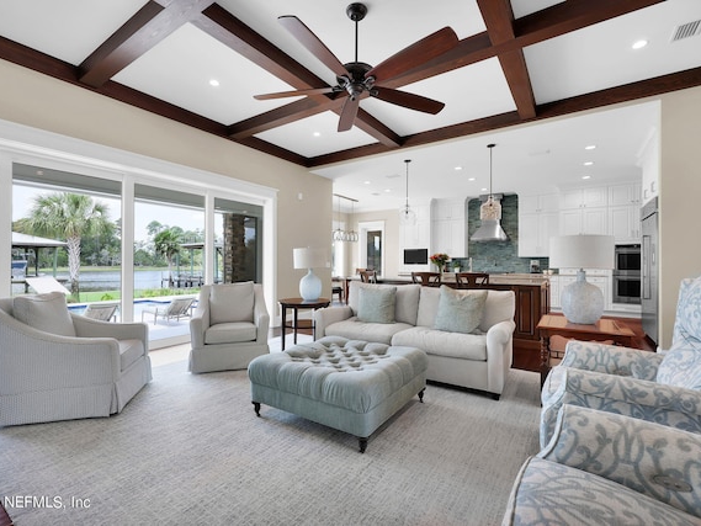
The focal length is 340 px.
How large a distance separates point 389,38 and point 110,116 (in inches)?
116

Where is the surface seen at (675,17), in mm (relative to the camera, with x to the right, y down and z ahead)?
(2376, -1791, 2508)

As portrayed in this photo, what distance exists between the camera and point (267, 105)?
13.2 feet

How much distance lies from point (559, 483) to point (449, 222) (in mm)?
8362

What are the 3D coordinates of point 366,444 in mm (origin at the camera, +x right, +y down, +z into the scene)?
(95, 1064, 2009)

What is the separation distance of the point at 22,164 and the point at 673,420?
196 inches

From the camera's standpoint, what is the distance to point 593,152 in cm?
503

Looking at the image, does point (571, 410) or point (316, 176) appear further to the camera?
point (316, 176)

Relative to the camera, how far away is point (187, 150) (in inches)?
169

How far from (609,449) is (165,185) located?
481cm

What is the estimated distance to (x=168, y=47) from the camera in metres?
2.90

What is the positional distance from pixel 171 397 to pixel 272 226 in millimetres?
3223

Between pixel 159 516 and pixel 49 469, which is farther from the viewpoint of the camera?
pixel 49 469

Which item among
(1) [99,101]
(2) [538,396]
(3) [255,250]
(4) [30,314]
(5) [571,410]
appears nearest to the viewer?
(5) [571,410]

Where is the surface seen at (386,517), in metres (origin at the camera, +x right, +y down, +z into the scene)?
(0.16, 1.11, 1.49)

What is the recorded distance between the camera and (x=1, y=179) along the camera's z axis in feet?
10.1

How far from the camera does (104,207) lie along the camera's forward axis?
3.85m

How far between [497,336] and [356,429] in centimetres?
141

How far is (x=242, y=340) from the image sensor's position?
3432 mm

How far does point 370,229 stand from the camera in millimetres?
10675

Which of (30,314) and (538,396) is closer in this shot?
(30,314)

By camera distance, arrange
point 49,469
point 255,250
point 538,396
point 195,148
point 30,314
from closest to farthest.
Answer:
point 49,469 < point 30,314 < point 538,396 < point 195,148 < point 255,250

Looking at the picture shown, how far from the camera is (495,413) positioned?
2.51 metres
